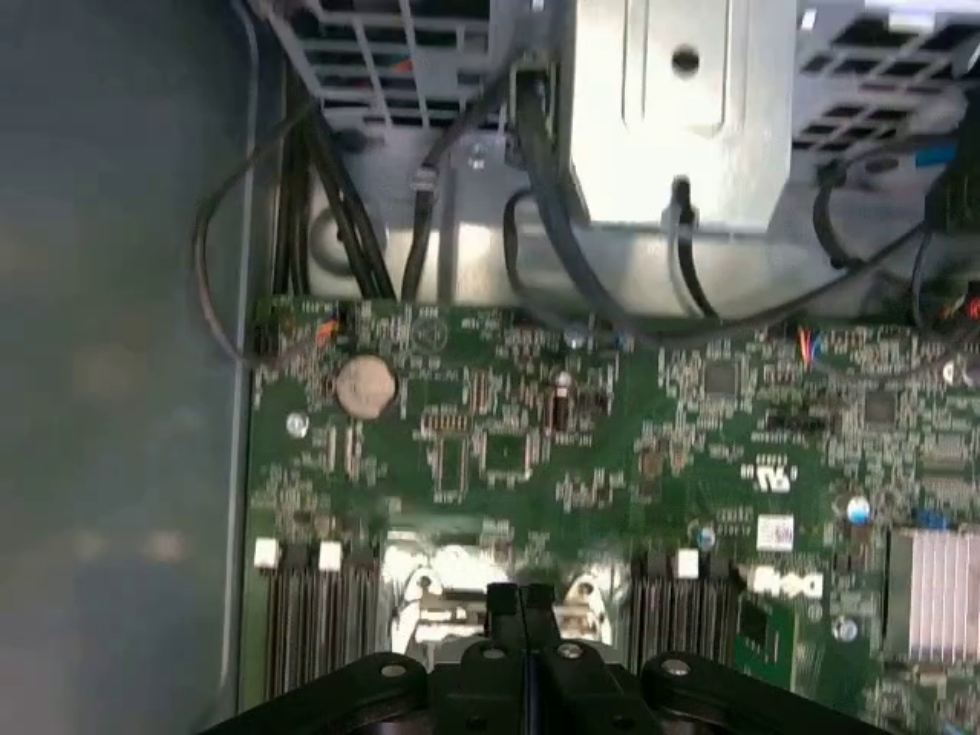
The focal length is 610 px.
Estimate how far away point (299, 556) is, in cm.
19.2
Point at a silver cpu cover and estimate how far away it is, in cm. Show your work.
Pixel: (679, 88)
Endpoints: (561, 108), (791, 117)
Span in pixels = √((791 − 561)² + (117 − 108)²) = 230 px
True span ≈ 5.0 cm
Distance = focal length × true span ÷ span in pixels = 610 × 5.0 ÷ 230 = 13.3 cm
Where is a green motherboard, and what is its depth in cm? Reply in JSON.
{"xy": [743, 506], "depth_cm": 21.2}
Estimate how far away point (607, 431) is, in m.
0.21
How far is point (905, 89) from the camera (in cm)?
17.1
